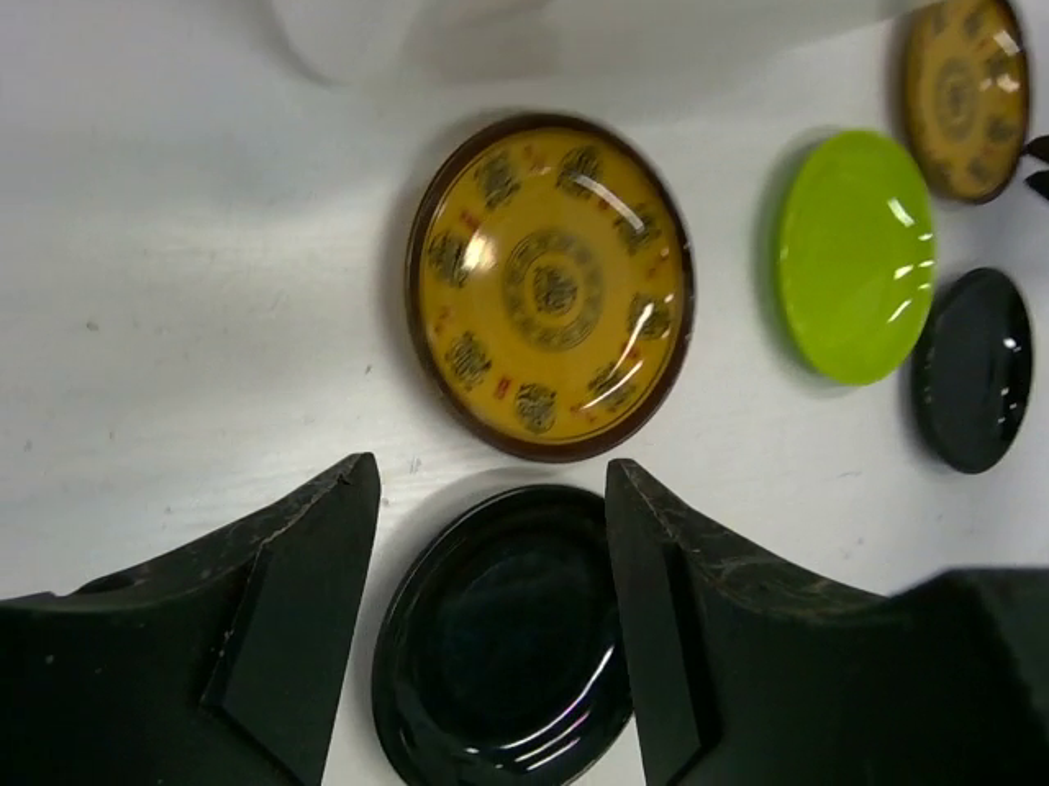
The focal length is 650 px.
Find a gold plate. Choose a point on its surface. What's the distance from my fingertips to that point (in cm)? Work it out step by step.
Where the fingertips would meet: pixel (488, 471), depth ≈ 14.9 cm
Gold plate: pixel (551, 295), depth ≈ 29.2 cm
Ahead = object depth - fingertip depth = 29.2 - 14.9 = 14.3 cm
Right of the fingertips ≈ 2.3 cm
Down from the fingertips ≈ -6.4 cm
Straight-line distance = sqrt(ahead^2 + right^2 + down^2) = sqrt(14.3^2 + 2.3^2 + (-6.4)^2) = 15.8 cm
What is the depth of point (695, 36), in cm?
32.4
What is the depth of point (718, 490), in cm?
36.1
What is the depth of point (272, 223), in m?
0.235
